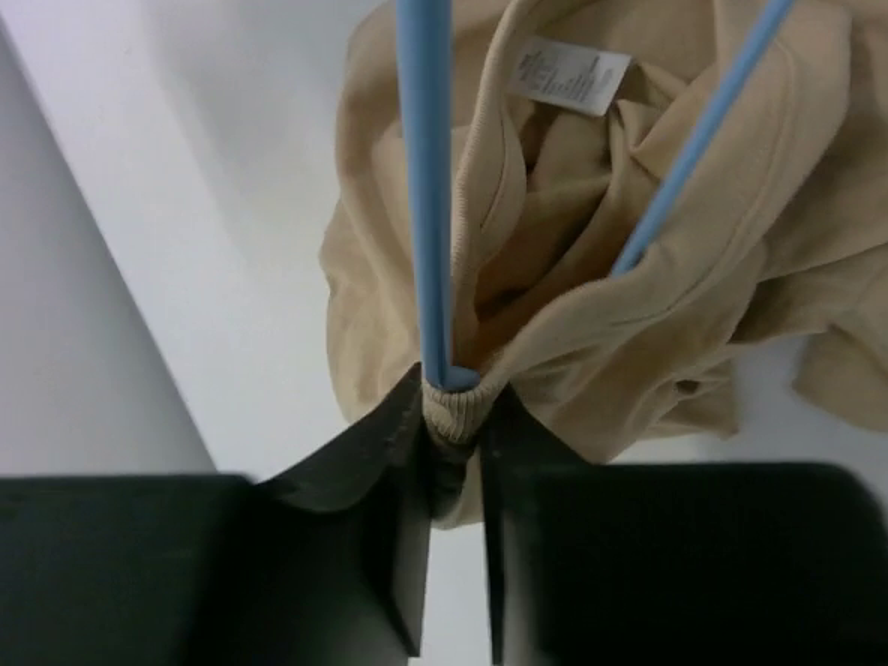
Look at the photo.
Right now, the tan-beige cloth t-shirt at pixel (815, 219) is one hundred twenty-seven millimetres from the gripper tips.
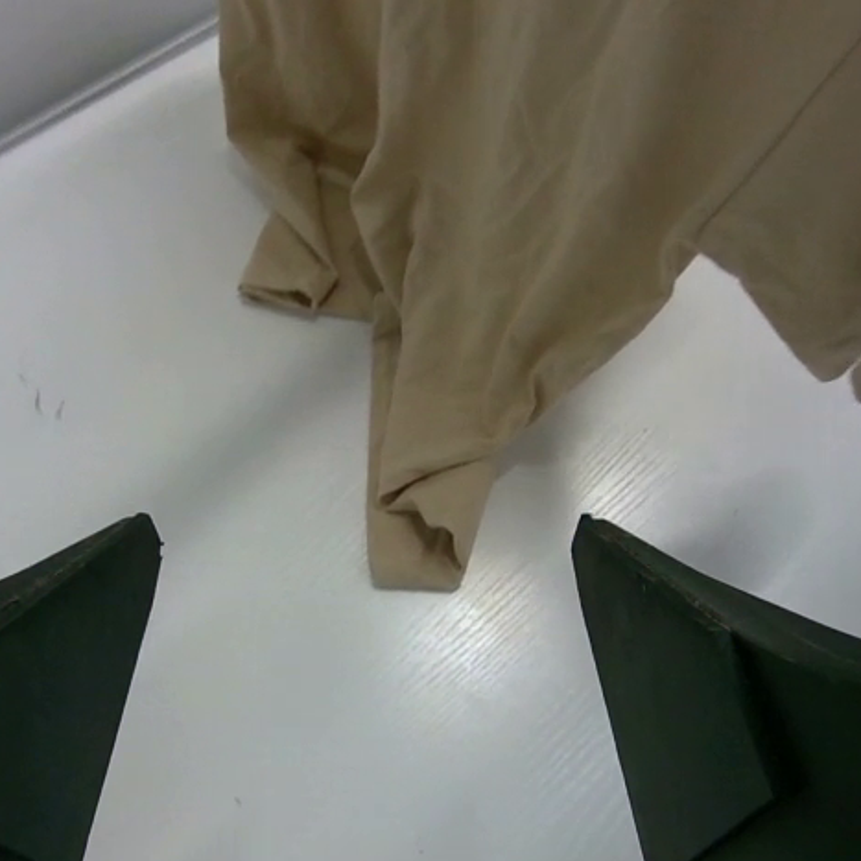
Right now, the tan-beige cloth t-shirt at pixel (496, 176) is two hundred fifty-nine millimetres from the gripper tips.
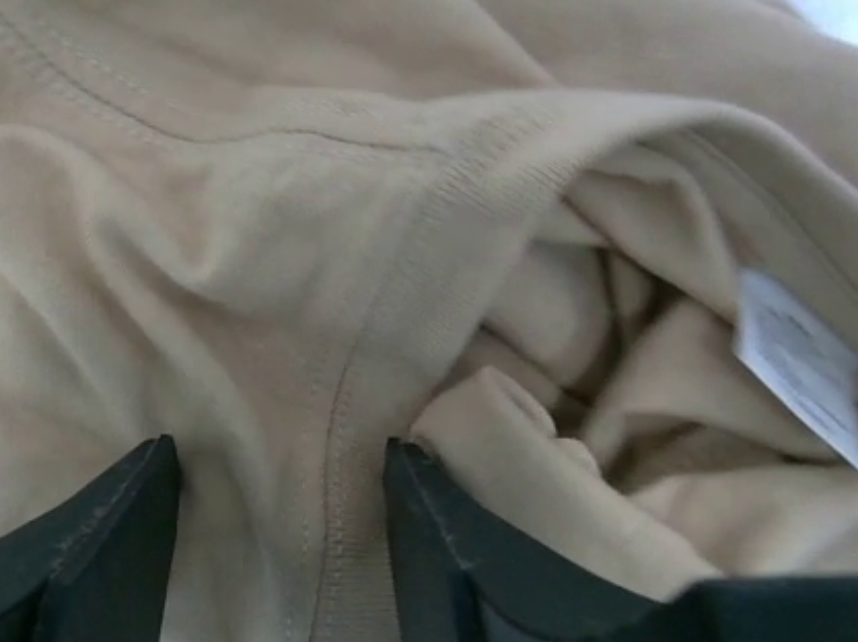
Right now, the tan-beige cloth t-shirt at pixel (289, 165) is fifty-three millimetres from the gripper tips.
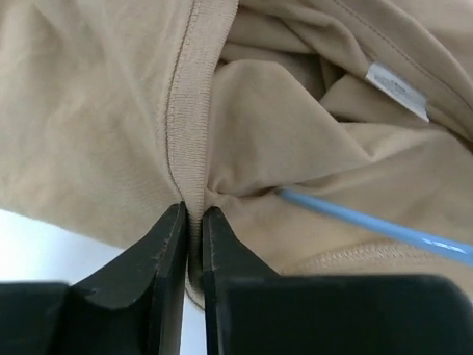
Right now, the tan-beige cloth t-shirt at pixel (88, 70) is eighty-five millimetres from the gripper tips.
